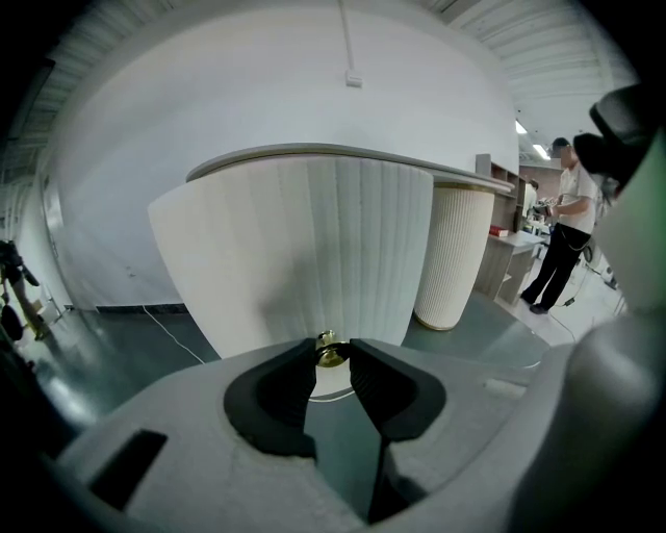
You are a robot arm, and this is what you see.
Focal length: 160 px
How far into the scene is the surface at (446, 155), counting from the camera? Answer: around 0.808 metres
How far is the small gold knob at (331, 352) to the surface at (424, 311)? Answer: around 0.862 metres
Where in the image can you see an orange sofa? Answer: I can't tell, because I don't see any orange sofa.
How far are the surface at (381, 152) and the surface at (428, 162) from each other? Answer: around 0.144 metres
